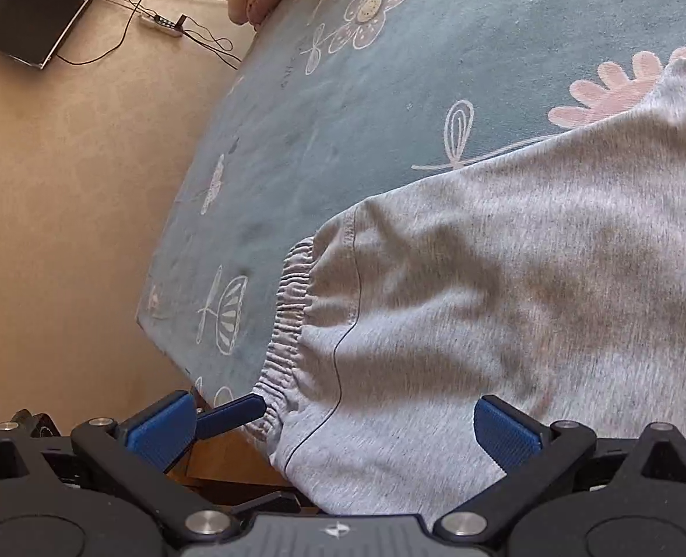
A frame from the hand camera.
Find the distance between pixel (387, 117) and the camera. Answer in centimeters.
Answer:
39.6 centimeters
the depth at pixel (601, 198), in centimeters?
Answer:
17.6 centimeters
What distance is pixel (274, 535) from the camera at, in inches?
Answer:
2.1 inches
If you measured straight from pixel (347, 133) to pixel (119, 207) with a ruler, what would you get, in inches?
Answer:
55.0 inches
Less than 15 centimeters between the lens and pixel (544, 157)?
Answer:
no
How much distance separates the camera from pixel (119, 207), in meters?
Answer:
1.529 meters
